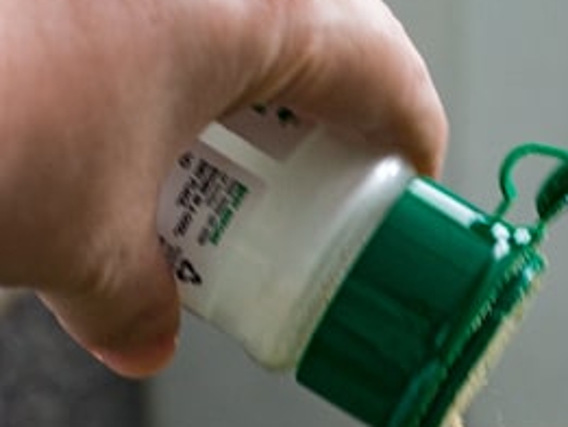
(1) distance from camera to the green flip-top lid at (471,269)?
Solution: Roughly 402 mm.
(2) I'd like the distance from the camera to the white bottle body at (270,225).
Solution: Roughly 407 mm.
(3) Work out how far point (64,118) is from the camera's viewpoint.
Solution: Roughly 372 mm.
(4) Find the distance between the green flip-top lid at (471,269) and the bottle label at (203,210).
Solution: Roughly 45 mm.
(5) Along the viewing direction, how far away is the bottle label at (203,210)?
Solution: Roughly 407 mm.
(6) How far does point (146,166) lie from the point of view of this shot?
Solution: Roughly 386 mm.
